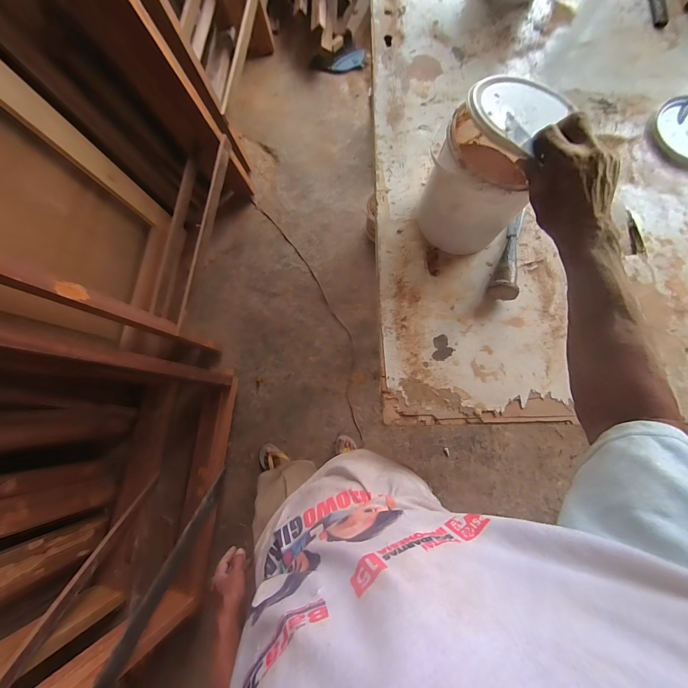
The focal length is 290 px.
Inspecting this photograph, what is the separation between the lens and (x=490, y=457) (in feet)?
4.299

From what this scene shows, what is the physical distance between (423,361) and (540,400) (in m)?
0.219

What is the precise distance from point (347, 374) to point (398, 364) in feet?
2.840

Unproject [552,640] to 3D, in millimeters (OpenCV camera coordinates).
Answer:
(120, 171, 169)

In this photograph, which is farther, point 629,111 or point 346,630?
point 629,111

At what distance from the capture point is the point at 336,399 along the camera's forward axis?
1.346m

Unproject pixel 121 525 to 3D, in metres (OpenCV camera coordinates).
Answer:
(-0.846, 0.691, 1.119)

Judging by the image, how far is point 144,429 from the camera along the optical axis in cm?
128.9

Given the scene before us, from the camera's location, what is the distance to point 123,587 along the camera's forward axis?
1.131m

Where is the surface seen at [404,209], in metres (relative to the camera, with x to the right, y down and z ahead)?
(0.127, -0.283, 0.619)

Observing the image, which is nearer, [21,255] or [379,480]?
[379,480]

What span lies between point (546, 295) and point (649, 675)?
559 millimetres

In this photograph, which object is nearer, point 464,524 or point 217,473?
point 464,524

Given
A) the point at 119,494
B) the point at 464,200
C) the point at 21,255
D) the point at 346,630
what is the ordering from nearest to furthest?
the point at 346,630
the point at 464,200
the point at 21,255
the point at 119,494

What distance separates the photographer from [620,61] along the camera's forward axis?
0.724 metres

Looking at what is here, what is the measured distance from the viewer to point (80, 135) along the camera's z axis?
0.972 m

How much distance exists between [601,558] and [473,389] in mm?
335

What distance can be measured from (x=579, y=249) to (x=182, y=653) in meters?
1.771

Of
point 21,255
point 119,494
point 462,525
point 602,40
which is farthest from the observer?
point 119,494

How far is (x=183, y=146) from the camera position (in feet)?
4.038

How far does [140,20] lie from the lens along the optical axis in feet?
2.886

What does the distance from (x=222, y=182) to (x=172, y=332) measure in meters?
0.674

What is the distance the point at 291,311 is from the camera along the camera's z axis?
142.5 centimetres
